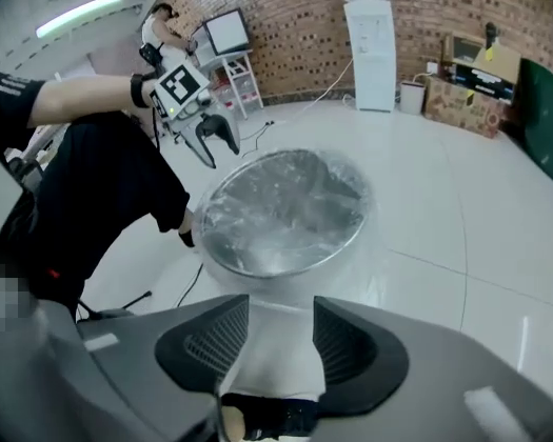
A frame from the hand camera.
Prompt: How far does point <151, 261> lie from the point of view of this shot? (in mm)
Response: 635 mm

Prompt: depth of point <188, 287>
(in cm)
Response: 50.1 cm

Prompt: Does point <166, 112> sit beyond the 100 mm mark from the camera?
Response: yep

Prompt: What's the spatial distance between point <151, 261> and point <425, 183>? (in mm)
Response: 1244 mm

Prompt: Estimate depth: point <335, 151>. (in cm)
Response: 75.9 cm

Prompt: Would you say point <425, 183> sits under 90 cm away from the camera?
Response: yep

